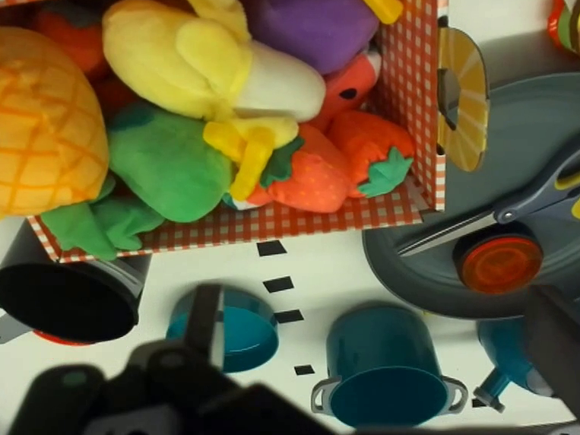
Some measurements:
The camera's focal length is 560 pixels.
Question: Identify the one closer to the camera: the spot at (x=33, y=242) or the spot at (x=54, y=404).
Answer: The spot at (x=54, y=404)

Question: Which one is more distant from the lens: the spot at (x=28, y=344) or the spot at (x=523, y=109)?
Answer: The spot at (x=28, y=344)

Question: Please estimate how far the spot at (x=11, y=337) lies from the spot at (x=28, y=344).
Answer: 0.119 metres

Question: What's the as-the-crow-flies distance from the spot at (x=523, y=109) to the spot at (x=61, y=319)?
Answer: 0.396 metres

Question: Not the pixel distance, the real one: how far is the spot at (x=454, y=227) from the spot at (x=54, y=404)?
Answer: 0.424 metres

